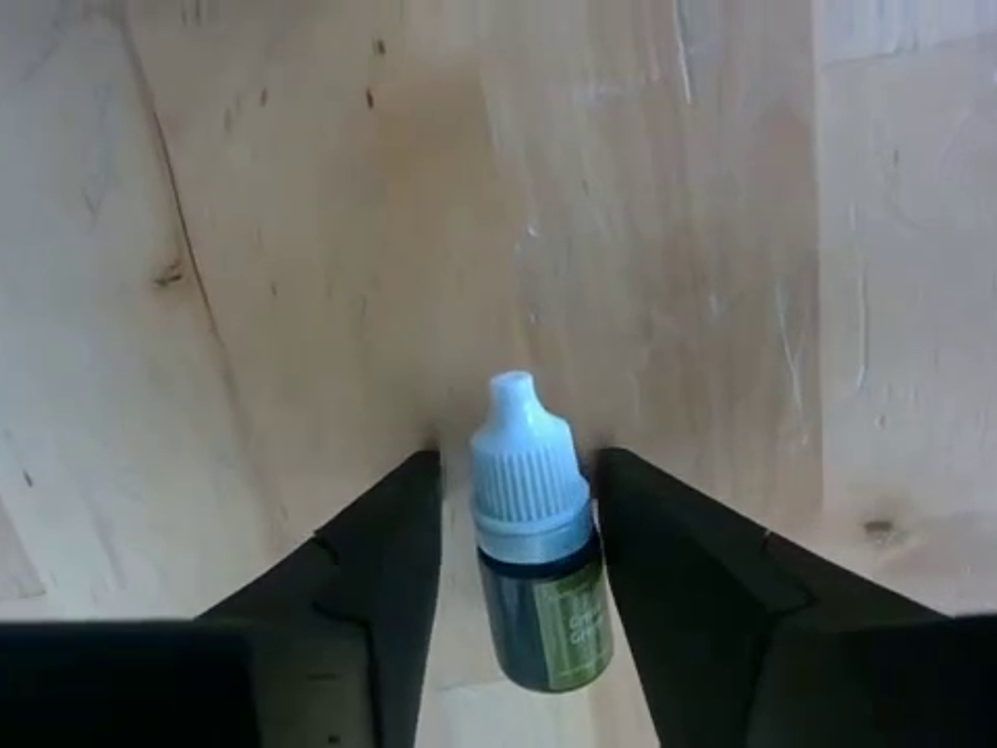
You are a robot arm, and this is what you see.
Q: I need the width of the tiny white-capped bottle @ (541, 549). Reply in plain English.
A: Around 1.6 centimetres, I'd say.
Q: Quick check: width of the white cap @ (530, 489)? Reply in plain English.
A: It measures about 1.4 centimetres.
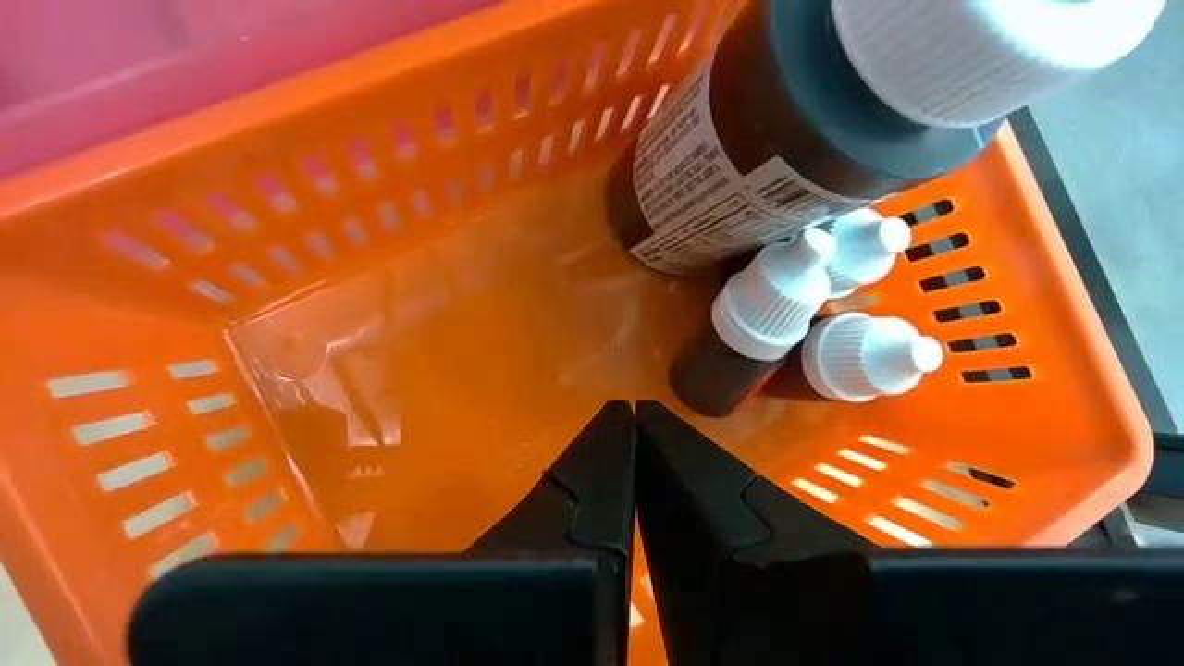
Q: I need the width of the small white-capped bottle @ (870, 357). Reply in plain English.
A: Around 1.5 centimetres, I'd say.
